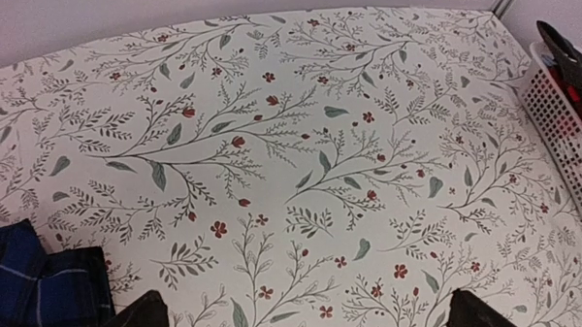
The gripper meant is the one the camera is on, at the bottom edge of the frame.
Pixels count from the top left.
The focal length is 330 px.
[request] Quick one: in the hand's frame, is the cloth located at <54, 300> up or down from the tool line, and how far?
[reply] down 11.3 centimetres
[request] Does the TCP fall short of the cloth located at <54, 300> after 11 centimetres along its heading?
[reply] no
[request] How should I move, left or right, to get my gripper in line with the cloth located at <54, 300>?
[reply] left
